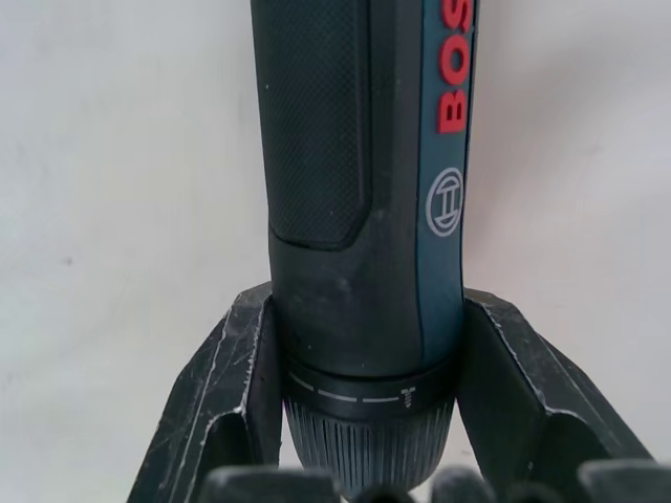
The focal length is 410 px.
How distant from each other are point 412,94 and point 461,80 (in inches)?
0.40

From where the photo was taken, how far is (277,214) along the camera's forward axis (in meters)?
0.072

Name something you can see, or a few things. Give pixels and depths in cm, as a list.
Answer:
- electric screwdriver (362,210): 6.4 cm

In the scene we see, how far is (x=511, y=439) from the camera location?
0.066 meters

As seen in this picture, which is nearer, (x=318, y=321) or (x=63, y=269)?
(x=318, y=321)

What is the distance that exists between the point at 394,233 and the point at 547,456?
0.133 ft

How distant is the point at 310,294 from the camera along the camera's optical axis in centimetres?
7.2

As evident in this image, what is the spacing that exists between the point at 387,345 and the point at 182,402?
1.33 inches

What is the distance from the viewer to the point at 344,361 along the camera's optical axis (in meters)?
0.073

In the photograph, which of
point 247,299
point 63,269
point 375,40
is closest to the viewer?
point 375,40

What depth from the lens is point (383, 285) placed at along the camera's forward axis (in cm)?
6.8

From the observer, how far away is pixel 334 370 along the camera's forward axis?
74 mm

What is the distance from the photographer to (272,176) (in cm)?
7.0

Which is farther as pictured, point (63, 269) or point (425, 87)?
point (63, 269)

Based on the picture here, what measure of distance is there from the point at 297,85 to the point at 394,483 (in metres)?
0.078

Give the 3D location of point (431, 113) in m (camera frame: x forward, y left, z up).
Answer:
(0.062, -0.014, 0.021)

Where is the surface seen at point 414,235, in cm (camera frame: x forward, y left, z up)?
(6.6, -1.2, 0.3)

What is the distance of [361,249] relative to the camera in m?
0.066
